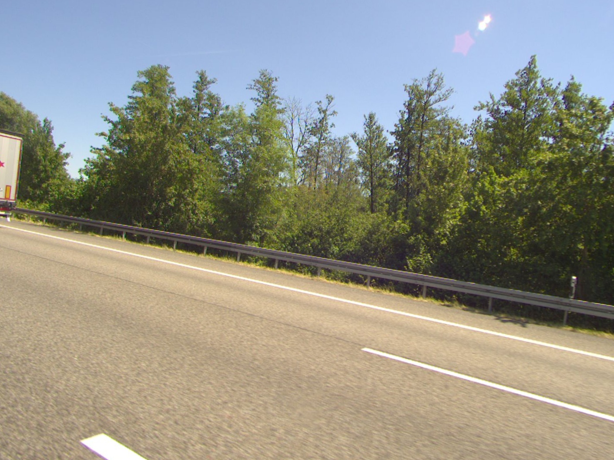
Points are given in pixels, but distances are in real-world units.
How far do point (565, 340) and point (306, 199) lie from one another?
1062 inches

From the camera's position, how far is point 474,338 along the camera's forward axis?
25.3ft

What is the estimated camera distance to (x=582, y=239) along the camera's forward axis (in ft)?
41.1

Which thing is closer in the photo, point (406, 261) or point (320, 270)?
point (406, 261)

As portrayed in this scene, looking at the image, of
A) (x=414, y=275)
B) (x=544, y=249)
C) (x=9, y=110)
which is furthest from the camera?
(x=9, y=110)

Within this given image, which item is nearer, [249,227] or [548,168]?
[548,168]

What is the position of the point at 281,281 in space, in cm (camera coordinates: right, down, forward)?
(-75, 152, 1326)

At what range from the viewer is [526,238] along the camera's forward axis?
1626 cm

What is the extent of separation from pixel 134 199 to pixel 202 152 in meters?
27.7

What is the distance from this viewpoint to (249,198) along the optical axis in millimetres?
21812

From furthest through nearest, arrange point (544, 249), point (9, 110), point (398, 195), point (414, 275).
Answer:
point (9, 110) → point (398, 195) → point (414, 275) → point (544, 249)

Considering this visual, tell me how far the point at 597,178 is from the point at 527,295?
421cm

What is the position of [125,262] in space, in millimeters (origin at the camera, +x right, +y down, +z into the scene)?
(-5320, 925, 13069)

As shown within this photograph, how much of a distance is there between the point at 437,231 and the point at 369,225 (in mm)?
2749

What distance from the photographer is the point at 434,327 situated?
8.40m

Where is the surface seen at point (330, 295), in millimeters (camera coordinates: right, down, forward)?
(629, 1675, 11254)

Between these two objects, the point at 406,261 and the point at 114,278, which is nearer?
the point at 114,278

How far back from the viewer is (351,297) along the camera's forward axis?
37.6 feet

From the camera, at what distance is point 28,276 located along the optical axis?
8.73 meters

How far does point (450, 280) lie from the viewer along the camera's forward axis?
1484 cm

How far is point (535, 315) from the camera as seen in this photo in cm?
1168

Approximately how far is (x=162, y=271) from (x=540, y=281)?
37.5ft

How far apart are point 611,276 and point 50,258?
52.8ft
